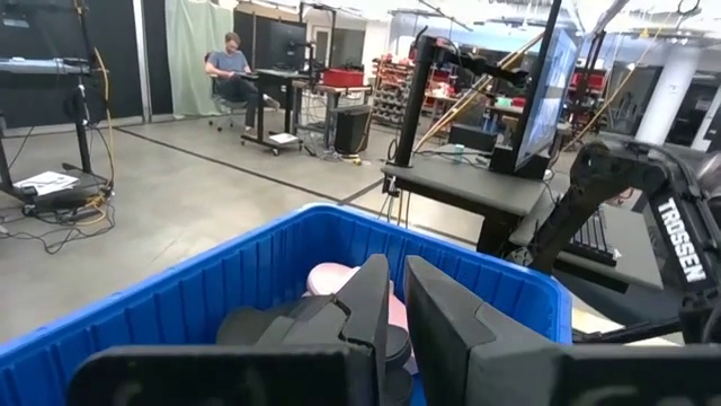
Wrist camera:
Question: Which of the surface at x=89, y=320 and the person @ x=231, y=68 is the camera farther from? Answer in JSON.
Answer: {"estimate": "person @ x=231, y=68"}

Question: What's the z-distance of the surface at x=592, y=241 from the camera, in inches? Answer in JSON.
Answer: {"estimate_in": 37}

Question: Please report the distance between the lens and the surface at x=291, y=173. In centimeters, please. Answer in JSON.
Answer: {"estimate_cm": 388}

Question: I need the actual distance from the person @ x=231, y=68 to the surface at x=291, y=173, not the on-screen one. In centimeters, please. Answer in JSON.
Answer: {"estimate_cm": 182}

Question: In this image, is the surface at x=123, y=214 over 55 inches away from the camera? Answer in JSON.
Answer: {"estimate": true}

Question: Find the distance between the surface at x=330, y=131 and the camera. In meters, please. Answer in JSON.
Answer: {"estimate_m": 4.70}

